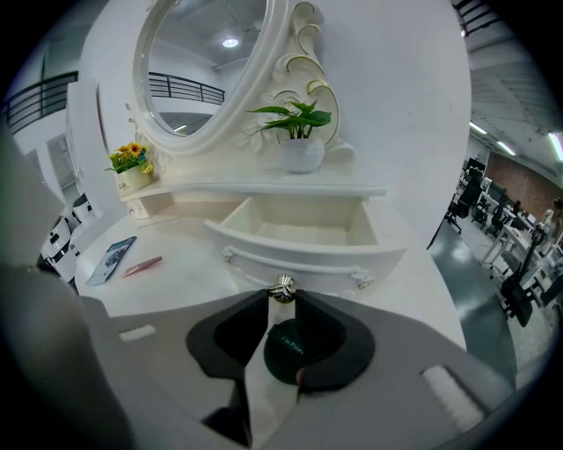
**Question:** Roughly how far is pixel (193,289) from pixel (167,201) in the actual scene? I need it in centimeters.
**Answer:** 38.4 cm

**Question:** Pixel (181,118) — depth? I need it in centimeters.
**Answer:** 24.9 cm

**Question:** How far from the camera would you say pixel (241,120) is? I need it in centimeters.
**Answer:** 21.3 cm

